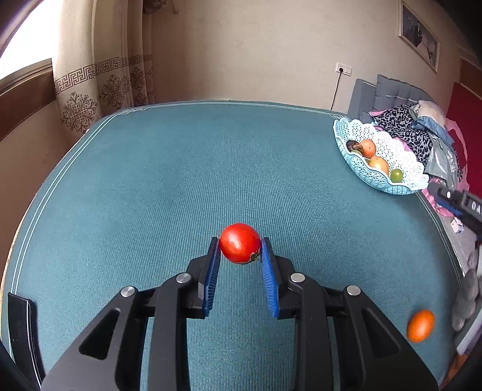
Tell me whether the light blue lattice basket located at <390, 149> is left or right of the small red tomato located at <240, 242> in the image.
Answer: Right.
Is the small red tomato located at <240, 242> less wide than 0.01 meters?
Answer: Nope.
Would getting the small red tomato located at <240, 242> to the light blue lattice basket located at <390, 149> involve moving it closer to the camera or farther from the camera?
Answer: Farther.
To head to the light blue lattice basket located at <390, 149>, should the small red tomato located at <240, 242> move down or up in the image?
Answer: Up.
